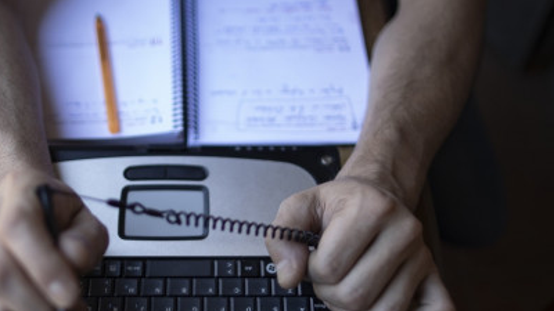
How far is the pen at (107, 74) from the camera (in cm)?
83.2
